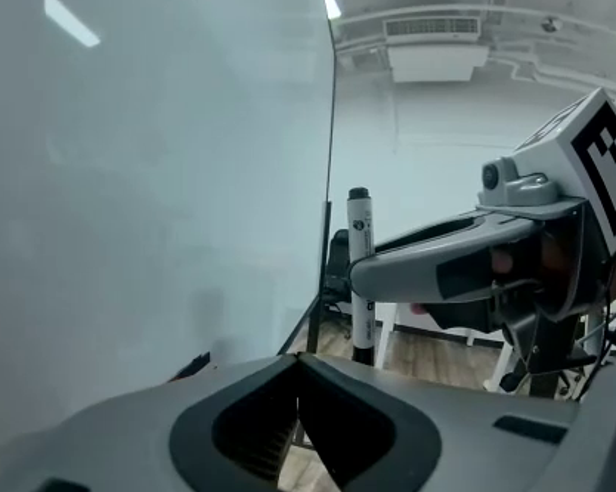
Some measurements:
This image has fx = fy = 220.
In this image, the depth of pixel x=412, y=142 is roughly 218 cm.
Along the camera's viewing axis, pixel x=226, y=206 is 16 cm out.
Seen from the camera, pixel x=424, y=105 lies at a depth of 209 cm.
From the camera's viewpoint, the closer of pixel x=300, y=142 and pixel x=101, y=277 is pixel x=101, y=277.
